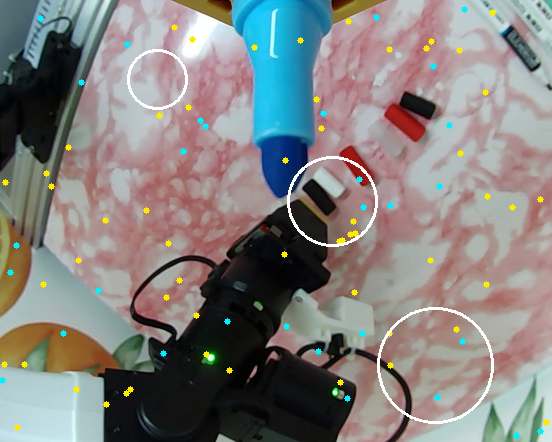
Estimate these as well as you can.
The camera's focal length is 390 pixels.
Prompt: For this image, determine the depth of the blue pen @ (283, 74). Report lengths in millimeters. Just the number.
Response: 47

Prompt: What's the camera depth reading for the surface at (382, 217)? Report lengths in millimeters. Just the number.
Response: 381

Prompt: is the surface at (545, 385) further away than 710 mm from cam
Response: No.

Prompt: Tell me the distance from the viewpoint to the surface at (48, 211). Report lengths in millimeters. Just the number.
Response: 561

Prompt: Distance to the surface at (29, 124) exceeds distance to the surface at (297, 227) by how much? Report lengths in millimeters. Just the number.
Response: 93

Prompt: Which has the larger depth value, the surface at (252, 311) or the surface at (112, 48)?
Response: surface at (112, 48)

